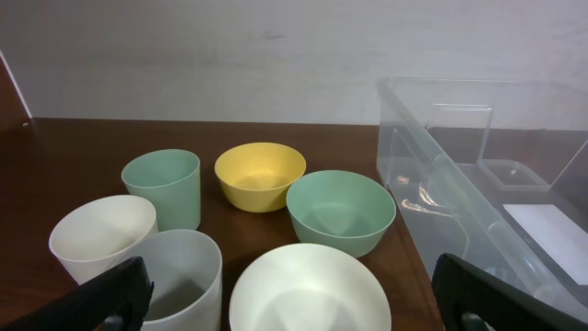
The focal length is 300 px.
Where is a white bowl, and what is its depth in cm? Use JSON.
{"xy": [307, 289], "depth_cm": 27.5}
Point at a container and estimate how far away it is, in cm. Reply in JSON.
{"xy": [342, 207], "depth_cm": 38.8}
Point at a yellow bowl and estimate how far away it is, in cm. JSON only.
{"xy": [260, 166], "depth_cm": 44.7}
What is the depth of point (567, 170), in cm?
40.3
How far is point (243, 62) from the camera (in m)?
0.568
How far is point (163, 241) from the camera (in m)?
0.239
